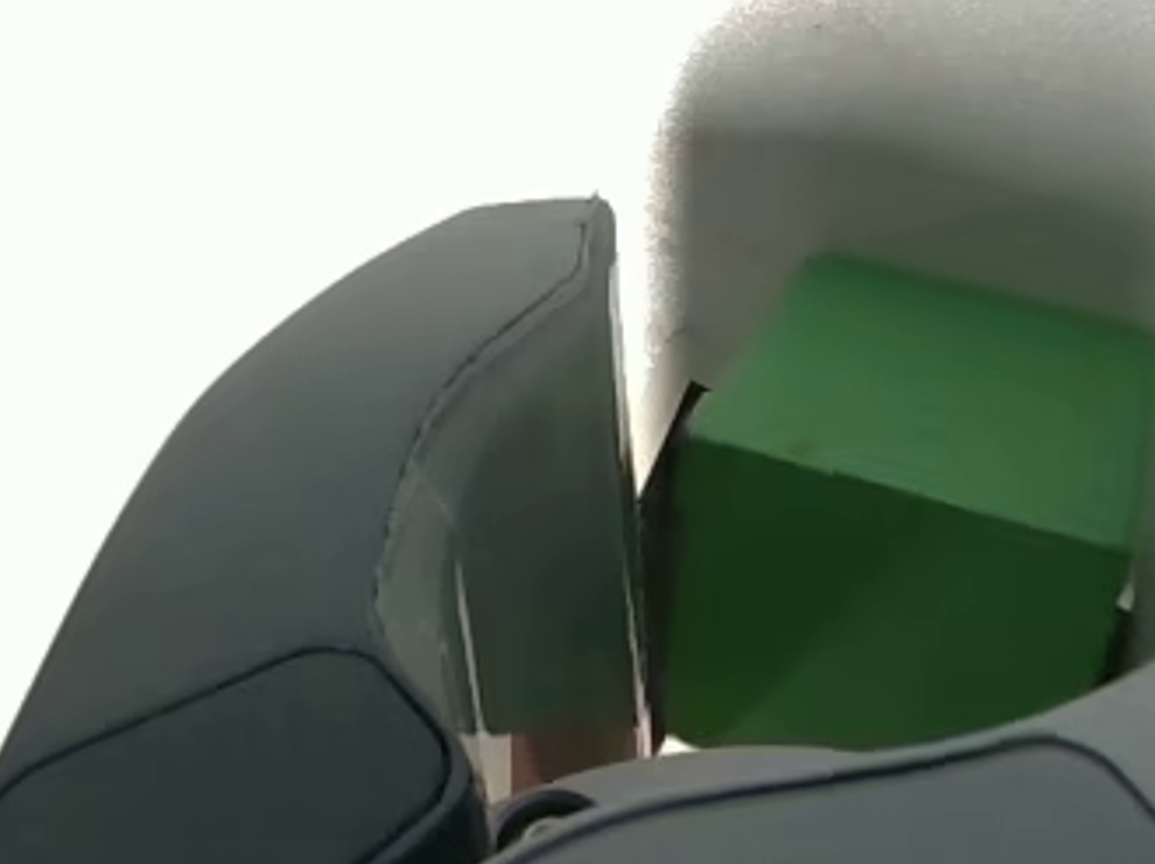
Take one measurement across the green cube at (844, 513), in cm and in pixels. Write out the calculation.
True size ≈ 3.9 cm
Edges: (671, 485), (1127, 559)
Size in pixels = √((1127 - 671)² + (559 - 485)²) = 462 px
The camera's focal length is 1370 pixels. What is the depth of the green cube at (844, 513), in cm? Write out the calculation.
Distance from the camera = focal length · true size / size in pixels = 1370 · 3.9 / 462 = 11.6 cm
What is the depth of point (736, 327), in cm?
16.6
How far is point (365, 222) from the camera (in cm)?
18.1
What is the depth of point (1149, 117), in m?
0.135
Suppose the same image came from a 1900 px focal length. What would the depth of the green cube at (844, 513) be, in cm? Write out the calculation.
Distance from the camera = focal length · true size / size in pixels = 1900 · 3.9 / 462 = 16.0 cm
